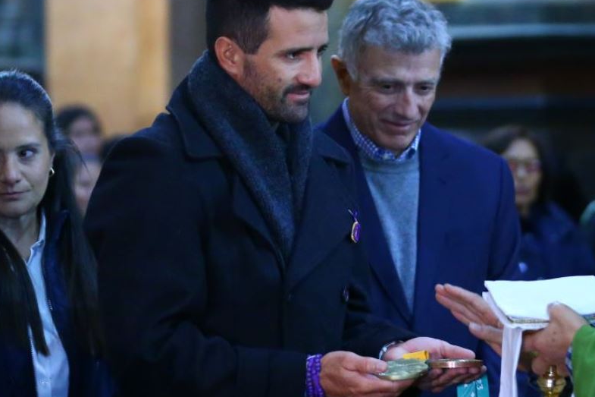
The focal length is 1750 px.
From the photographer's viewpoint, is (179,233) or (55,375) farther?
(55,375)

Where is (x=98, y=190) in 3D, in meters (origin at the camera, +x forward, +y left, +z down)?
(3.36, 0.38, -0.02)

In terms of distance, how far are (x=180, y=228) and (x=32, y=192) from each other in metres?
0.81

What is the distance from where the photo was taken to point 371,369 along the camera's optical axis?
3127mm

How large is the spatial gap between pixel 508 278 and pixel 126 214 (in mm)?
1189

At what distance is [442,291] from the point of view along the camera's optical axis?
3.26 metres

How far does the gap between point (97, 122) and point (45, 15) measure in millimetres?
1770

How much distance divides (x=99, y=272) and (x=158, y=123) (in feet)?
1.03

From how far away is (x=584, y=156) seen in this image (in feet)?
25.4

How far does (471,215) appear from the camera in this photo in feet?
13.2

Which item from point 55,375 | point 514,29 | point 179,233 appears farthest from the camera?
point 514,29

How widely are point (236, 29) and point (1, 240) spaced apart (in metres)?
0.91

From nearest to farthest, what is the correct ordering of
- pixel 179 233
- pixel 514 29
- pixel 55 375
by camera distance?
pixel 179 233, pixel 55 375, pixel 514 29

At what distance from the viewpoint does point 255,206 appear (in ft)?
10.9

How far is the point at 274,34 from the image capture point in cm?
335

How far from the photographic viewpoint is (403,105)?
13.1 ft

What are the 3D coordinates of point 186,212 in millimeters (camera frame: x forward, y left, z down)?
(3274, 208, 27)

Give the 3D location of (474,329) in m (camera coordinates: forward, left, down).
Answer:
(3.24, -0.33, 0.24)

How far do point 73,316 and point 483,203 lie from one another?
98cm

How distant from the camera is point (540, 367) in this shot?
125 inches

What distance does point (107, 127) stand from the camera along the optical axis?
942cm

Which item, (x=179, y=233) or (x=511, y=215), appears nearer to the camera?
(x=179, y=233)

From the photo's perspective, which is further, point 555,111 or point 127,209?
point 555,111
